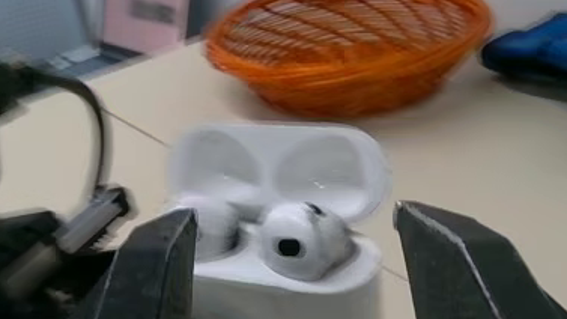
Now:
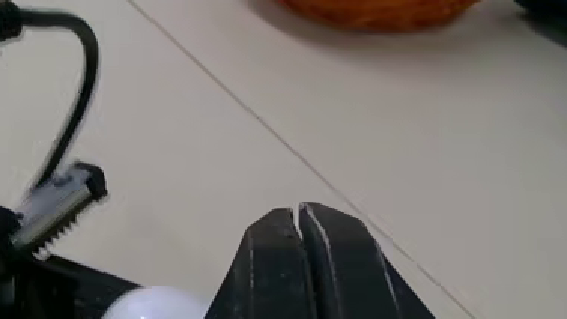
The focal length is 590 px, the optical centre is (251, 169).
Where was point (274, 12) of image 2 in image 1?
[272, 117]
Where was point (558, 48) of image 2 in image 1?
[534, 99]
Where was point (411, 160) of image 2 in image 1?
hidden
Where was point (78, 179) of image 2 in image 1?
moved
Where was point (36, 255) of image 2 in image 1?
moved
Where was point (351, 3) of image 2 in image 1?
[339, 95]
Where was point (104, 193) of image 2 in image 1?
moved
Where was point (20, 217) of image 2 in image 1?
moved
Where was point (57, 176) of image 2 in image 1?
moved
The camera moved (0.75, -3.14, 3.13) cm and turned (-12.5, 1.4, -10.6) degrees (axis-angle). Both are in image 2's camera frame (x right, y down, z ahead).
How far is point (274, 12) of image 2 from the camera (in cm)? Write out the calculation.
Match in image 1: (272, 117)
Lens distortion: small
Corrected for the turn = (272, 117) rotated by (12.5, -1.4, 10.6) degrees = (280, -13)
Disparity in y = -13 − 12 = -25 px
Pixels from centre = -13 − 169 = -182 px
Depth = (focal length × move down − pixels from centre × move ahead) ÷ disparity = (590 × (-3.14) − (-182) × 3.13) ÷ (-25) = (-1852.6 − (-569.66)) ÷ (-25) = -1282.94 ÷ (-25) = 51.3 cm
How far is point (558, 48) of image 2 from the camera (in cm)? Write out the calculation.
Match in image 1: (534, 99)
Lens distortion: small
Corrected for the turn = (534, 99) rotated by (12.5, -1.4, 10.6) degrees = (548, 20)
Disparity in y = 20 − 48 = -28 px
Pixels from centre = 20 − 169 = -149 px
Depth = (focal length × move down − pixels from centre × move ahead) ÷ disparity = (590 × (-3.14) − (-149) × 3.13) ÷ (-28) = (-1852.6 − (-466.37)) ÷ (-28) = -1386.23 ÷ (-28) = 49.5 cm
